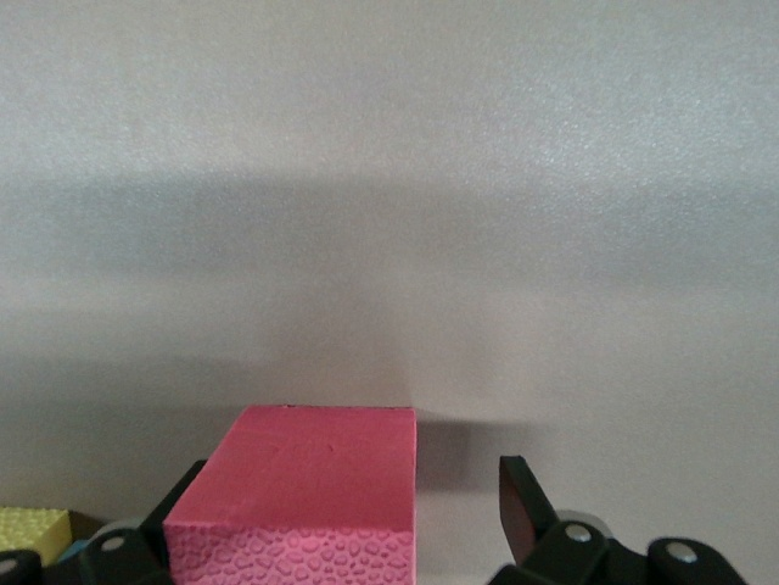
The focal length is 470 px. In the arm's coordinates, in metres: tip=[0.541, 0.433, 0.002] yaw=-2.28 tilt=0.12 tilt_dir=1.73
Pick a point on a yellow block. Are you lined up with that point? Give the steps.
Yellow block: at (41, 530)
Spot straight below the gripper: (362, 462)
Offset right in the image: about -0.116 m
Offset up in the image: about -0.024 m
Image right, in the arm's axes = (cos(yaw), sin(yaw)) = (cos(-2.28), sin(-2.28)) = (-0.651, -0.759)
Image up, in the arm's axes = (-sin(yaw), cos(yaw)) = (0.759, -0.651)
Move = offset right * image right + offset up * image up = -0.116 * (-0.651, -0.759) + (-0.024) * (0.759, -0.651) = (0.057, 0.104) m
Target = tip + move = (0.541, 0.433) + (0.057, 0.104) = (0.598, 0.537) m
Length of the move = sqrt(0.057^2 + 0.104^2) = 0.119 m
Lined up (within 0.02 m)? 0.119 >= 0.02, so no
